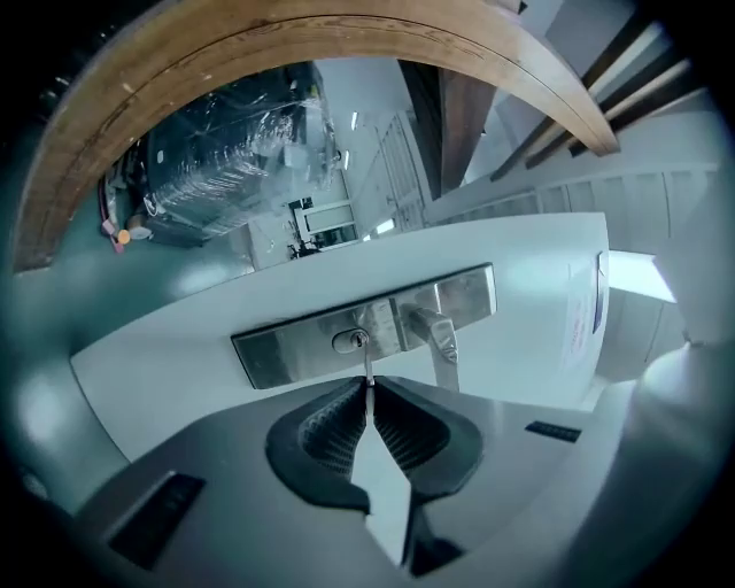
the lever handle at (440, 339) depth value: 5.6 in
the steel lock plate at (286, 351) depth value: 6.6 in
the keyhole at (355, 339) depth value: 7.0 in
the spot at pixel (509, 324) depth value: 9.3 in
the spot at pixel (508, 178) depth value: 39.4 in
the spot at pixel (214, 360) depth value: 6.4 in
